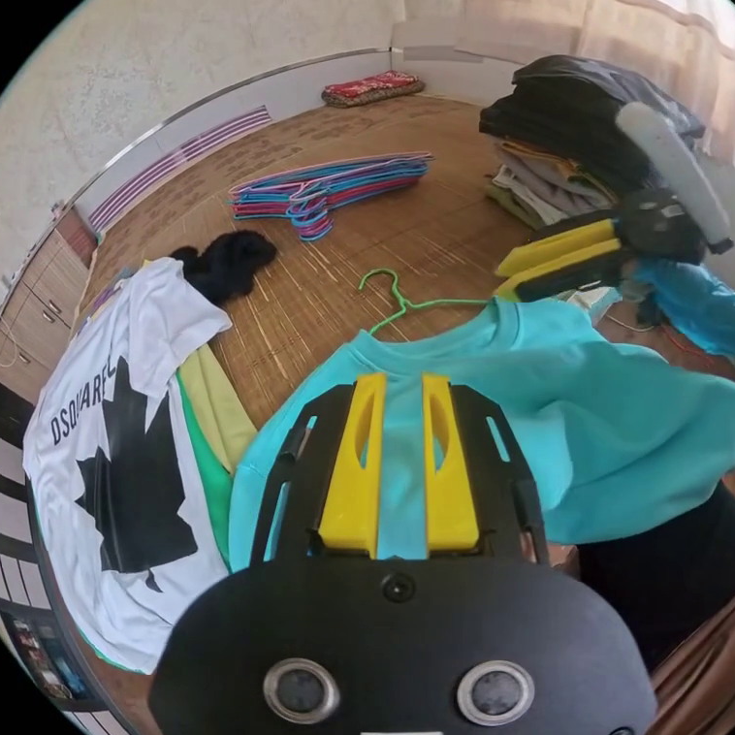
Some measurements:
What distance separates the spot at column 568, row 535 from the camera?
That's 0.201 metres.
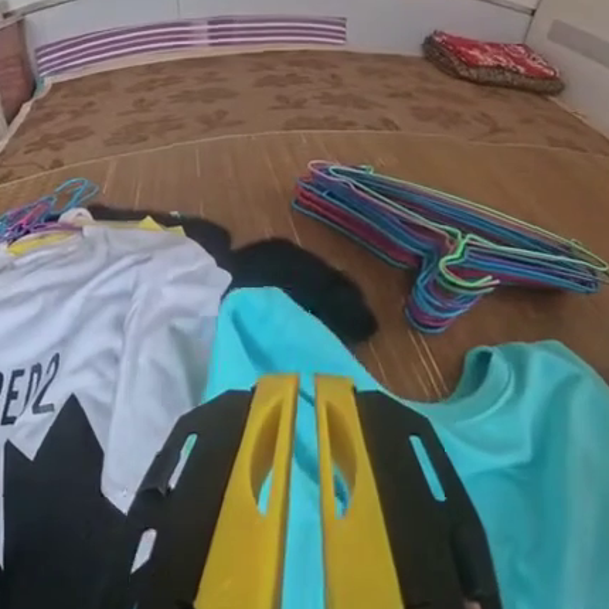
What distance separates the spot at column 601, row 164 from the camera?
That's 1.125 metres.
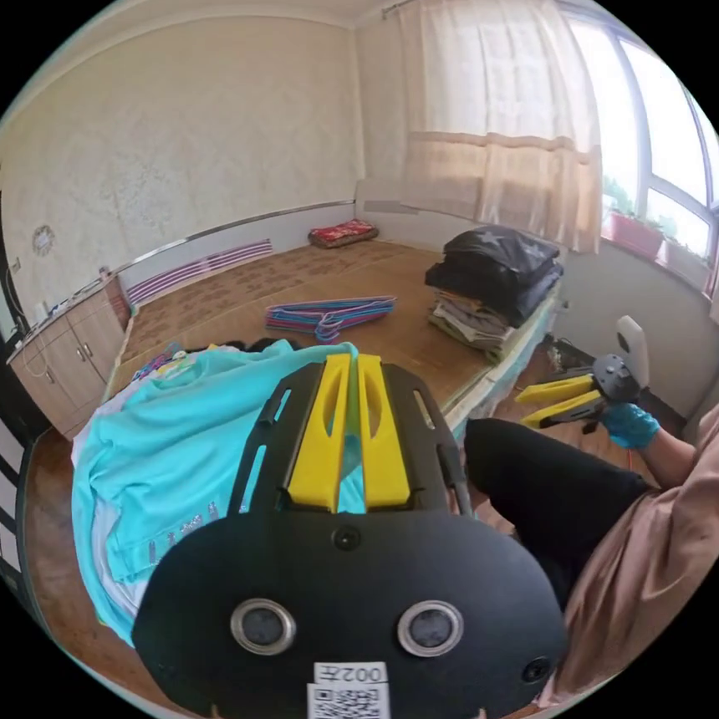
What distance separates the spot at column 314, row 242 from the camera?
That's 2.156 metres.
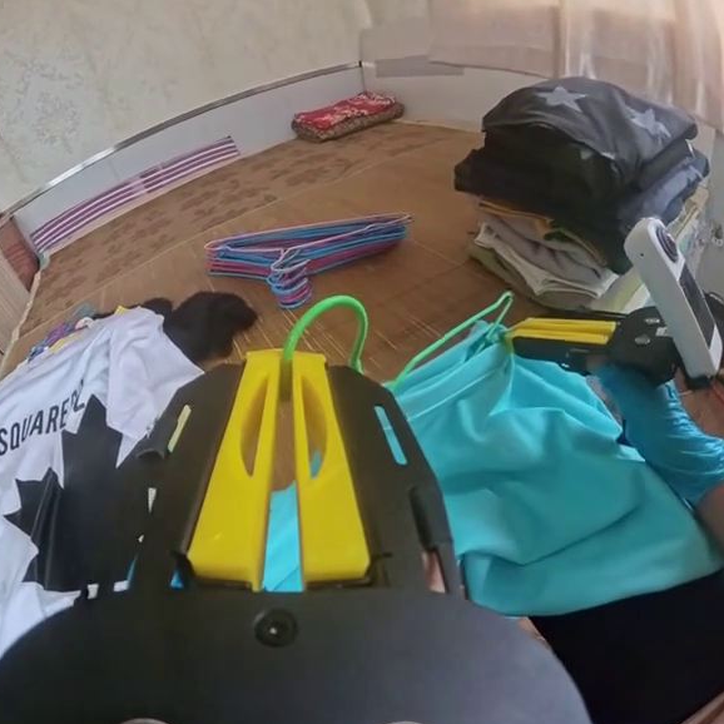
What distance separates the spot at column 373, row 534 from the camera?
That's 0.069 metres.
